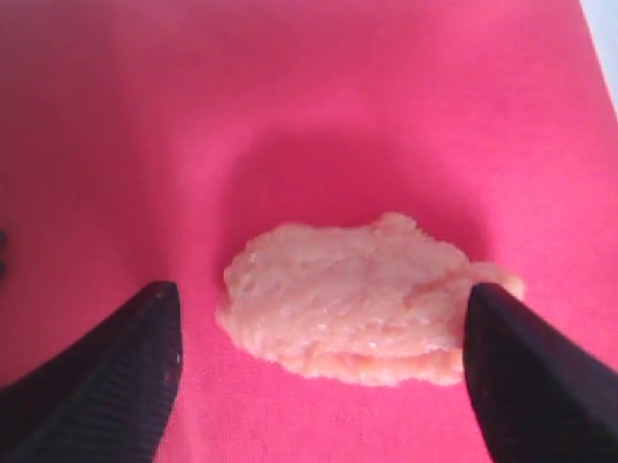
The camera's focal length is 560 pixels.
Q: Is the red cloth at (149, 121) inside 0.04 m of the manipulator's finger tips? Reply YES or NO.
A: NO
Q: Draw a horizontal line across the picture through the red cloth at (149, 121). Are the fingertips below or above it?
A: below
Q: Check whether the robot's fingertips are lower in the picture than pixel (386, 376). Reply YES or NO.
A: NO
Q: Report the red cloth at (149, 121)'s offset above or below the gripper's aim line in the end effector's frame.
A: 0.033 m up
